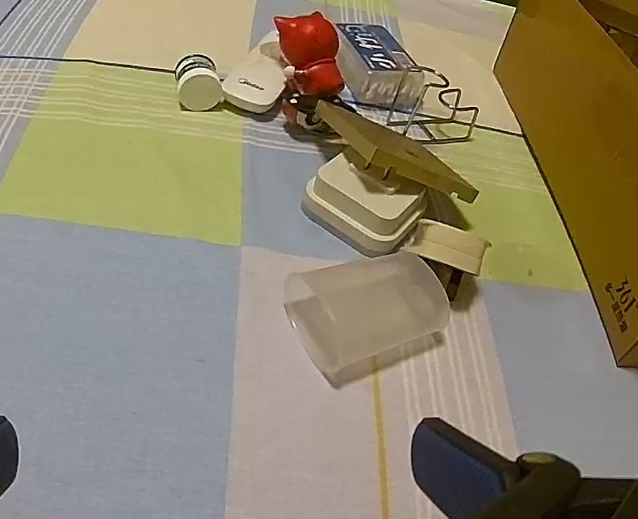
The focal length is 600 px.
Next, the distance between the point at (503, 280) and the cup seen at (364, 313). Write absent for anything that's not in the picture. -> 123 mm
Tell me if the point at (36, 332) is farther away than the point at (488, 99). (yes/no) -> no
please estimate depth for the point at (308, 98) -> 409 mm
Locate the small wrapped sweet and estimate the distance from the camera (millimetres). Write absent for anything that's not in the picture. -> absent
